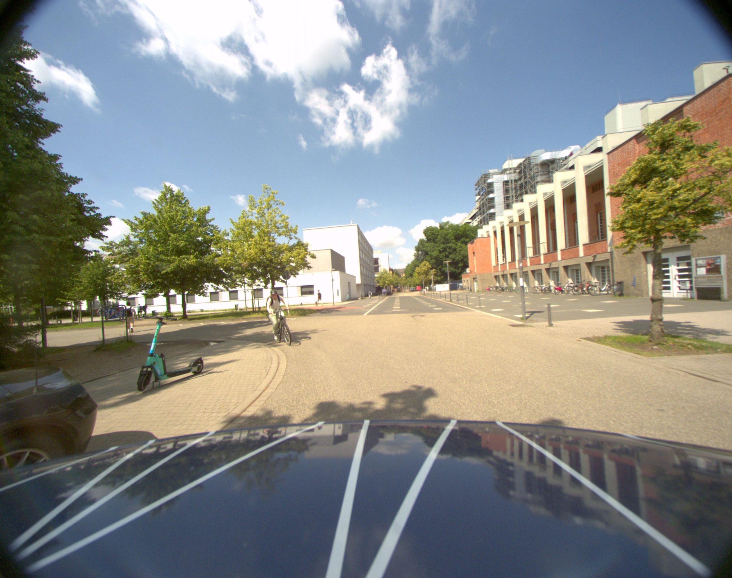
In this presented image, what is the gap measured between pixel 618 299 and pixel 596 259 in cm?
727

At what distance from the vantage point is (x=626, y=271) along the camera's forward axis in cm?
1519

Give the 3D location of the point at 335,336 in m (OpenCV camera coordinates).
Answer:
(-1.17, 1.61, 9.31)

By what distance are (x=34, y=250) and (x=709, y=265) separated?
22453mm

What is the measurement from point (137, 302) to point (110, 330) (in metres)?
30.7

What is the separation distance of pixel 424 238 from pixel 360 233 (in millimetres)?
27517

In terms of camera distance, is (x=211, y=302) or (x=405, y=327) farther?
(x=211, y=302)

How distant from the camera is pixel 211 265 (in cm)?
1831

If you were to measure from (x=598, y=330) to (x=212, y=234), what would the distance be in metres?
20.7

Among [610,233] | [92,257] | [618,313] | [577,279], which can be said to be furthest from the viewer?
[577,279]

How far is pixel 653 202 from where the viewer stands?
16.3 feet

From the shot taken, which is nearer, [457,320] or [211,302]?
[457,320]

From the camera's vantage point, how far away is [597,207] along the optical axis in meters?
22.8

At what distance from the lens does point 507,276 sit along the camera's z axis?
1516 inches

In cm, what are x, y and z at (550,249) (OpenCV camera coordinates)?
(2161, -504, 3041)

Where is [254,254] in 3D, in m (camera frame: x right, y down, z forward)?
(-6.50, -2.15, 14.86)

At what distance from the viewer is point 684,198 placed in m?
5.65

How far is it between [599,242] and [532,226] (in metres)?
15.4

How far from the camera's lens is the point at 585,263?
2142cm

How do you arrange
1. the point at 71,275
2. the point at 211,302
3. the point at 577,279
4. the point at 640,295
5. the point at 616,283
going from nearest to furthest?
the point at 71,275 < the point at 640,295 < the point at 616,283 < the point at 577,279 < the point at 211,302

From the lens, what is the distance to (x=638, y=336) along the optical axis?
6.56 meters

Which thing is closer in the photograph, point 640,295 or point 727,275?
point 727,275

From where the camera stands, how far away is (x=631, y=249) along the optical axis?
5421mm
